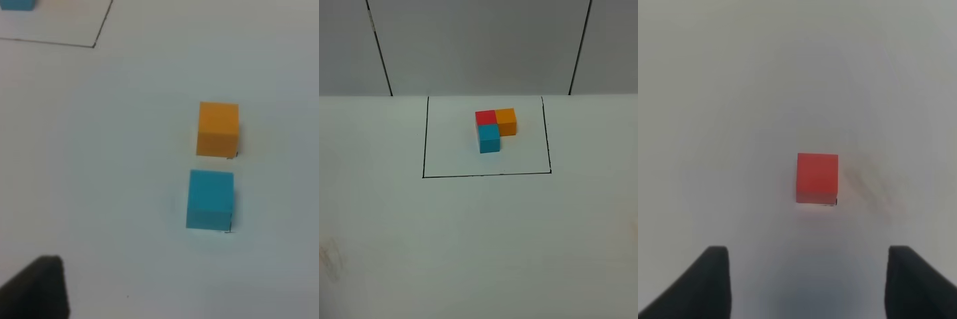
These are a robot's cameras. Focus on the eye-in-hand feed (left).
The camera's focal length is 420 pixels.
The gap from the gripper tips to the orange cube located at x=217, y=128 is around 299 mm.
